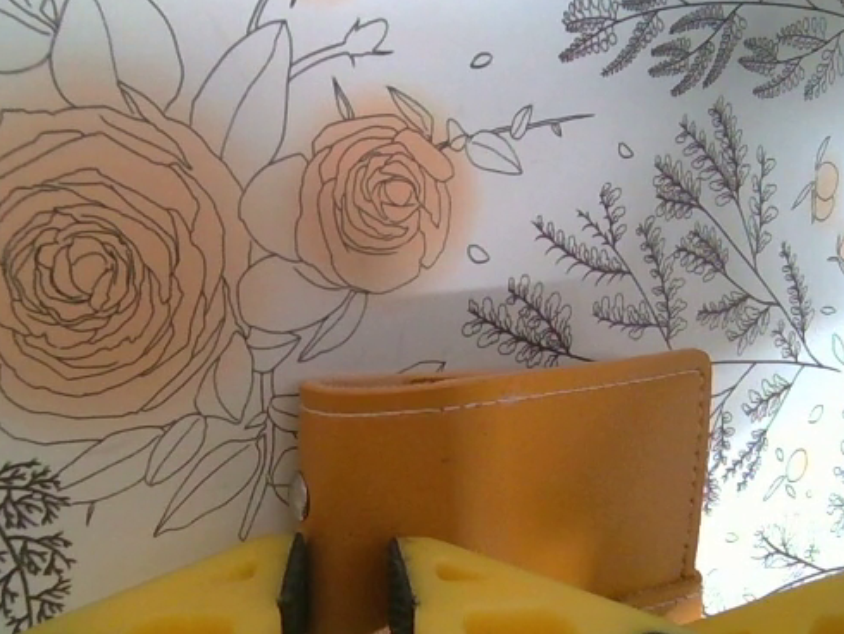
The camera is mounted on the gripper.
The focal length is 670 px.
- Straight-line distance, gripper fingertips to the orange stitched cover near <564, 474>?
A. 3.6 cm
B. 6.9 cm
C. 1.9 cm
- A.
